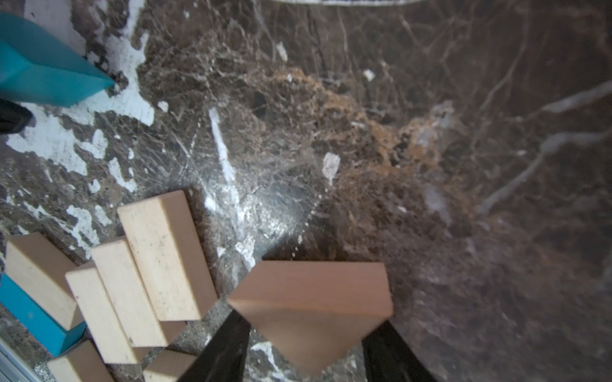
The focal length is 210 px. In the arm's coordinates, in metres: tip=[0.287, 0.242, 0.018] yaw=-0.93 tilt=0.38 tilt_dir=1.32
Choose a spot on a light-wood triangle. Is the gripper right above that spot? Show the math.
Light-wood triangle: at (314, 297)
Going straight down, the gripper lands at: (305, 314)
Offset right in the image ≈ 0.008 m
Offset up in the image ≈ 0.020 m
Image right, in the arm's axes = (cos(yaw), sin(yaw)) = (cos(-0.93), sin(-0.93)) = (0.598, -0.802)
Image up, in the arm's axes = (-sin(yaw), cos(yaw)) = (0.802, 0.598)
Move = offset right × image right + offset up × image up = 0.008 × (0.598, -0.802) + 0.020 × (0.802, 0.598) = (0.021, 0.006) m
Target = tip + move = (0.287, 0.242) + (0.021, 0.006) = (0.308, 0.248) m
Distance to move = √(0.021² + 0.006²) = 0.022 m
Lined up (within 0.02 m)? 0.022 ≥ 0.02, so no
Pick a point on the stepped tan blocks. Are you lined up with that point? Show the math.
Stepped tan blocks: at (162, 254)
Going straight down, the gripper lands at: (305, 314)
Offset right in the image ≈ -0.069 m
Offset up in the image ≈ 0.020 m
Image right, in the arm's axes = (cos(yaw), sin(yaw)) = (cos(-0.93), sin(-0.93)) = (0.598, -0.802)
Image up, in the arm's axes = (-sin(yaw), cos(yaw)) = (0.802, 0.598)
Move = offset right × image right + offset up × image up = -0.069 × (0.598, -0.802) + 0.020 × (0.802, 0.598) = (-0.025, 0.067) m
Target = tip + move = (0.287, 0.242) + (-0.025, 0.067) = (0.262, 0.309) m
Distance to move = √((-0.025)² + 0.067²) = 0.072 m
Lined up (within 0.02 m)? 0.072 ≥ 0.02, so no
